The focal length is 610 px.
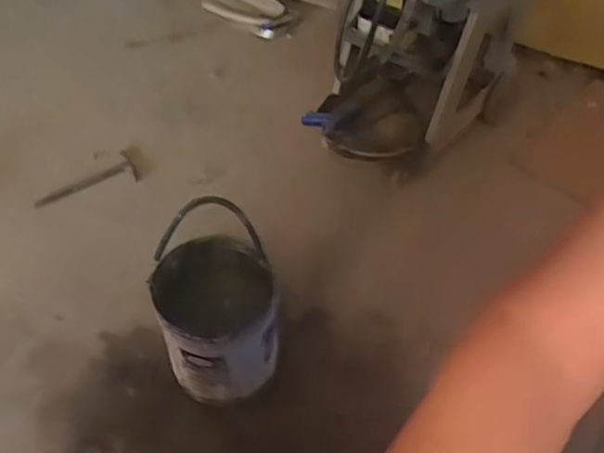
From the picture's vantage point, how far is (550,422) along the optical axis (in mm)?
353

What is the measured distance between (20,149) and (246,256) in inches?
40.02

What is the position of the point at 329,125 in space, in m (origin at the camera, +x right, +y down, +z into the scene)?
(0.092, -0.329, 2.010)

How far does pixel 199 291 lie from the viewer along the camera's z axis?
4.495ft

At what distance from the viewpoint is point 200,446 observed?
1492mm

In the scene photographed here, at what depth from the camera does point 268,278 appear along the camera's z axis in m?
1.412

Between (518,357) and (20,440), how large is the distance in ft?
4.834

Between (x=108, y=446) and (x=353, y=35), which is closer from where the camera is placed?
(x=108, y=446)

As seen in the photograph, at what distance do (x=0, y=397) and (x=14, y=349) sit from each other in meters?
0.133

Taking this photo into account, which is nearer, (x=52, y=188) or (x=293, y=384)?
(x=293, y=384)

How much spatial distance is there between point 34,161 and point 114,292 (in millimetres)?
566

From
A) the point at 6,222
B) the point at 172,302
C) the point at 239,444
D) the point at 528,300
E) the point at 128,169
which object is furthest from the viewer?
the point at 128,169

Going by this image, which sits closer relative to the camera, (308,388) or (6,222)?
(308,388)

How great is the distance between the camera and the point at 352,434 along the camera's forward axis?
1.512 m

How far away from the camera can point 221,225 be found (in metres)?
1.372

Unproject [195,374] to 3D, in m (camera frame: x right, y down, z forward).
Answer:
(-0.252, 0.350, 1.472)

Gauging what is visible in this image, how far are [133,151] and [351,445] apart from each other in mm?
1139

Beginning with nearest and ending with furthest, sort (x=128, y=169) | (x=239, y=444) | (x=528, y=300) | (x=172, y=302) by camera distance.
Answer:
(x=528, y=300) → (x=172, y=302) → (x=239, y=444) → (x=128, y=169)

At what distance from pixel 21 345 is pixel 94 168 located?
2.064 feet

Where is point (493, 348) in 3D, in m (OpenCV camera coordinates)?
(0.110, 0.070, 0.349)

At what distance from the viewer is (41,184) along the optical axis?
201.6 centimetres

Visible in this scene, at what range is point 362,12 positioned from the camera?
1748mm

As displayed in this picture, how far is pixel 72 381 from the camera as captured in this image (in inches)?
64.17
